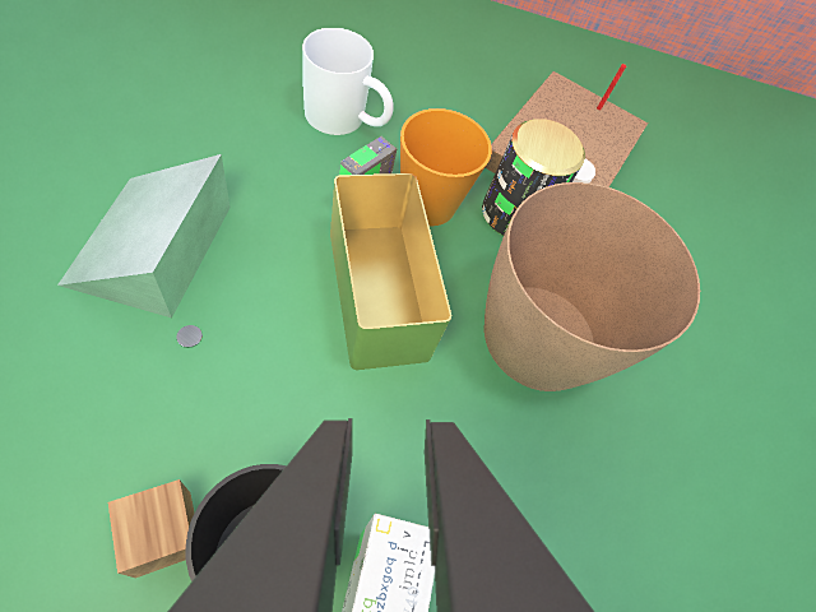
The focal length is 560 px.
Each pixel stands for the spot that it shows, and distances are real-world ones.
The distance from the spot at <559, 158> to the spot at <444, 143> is 125mm.
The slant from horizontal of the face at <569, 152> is 0 degrees.
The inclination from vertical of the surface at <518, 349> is 10 degrees.
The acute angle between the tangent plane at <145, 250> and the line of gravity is 54 degrees.
